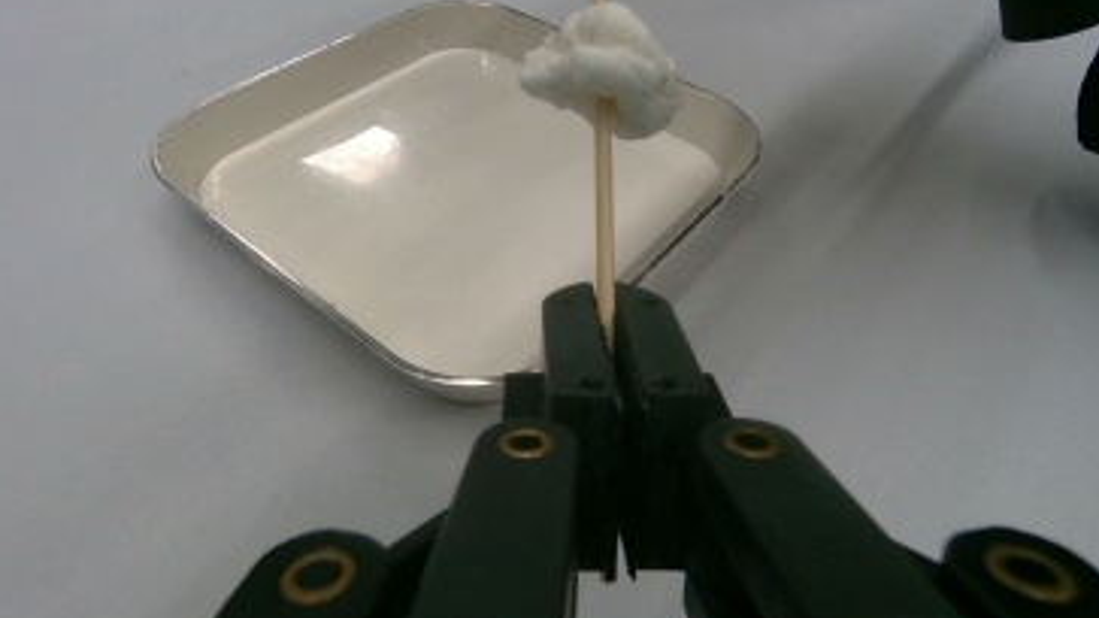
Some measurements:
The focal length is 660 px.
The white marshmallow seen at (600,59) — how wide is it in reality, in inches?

0.8 in

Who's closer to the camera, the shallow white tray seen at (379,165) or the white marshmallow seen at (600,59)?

the white marshmallow

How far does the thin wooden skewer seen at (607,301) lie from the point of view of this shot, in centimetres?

10.4 cm

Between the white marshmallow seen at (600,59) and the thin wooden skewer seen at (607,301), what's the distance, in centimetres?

4.8 cm

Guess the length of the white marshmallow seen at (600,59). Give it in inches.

1.2 in

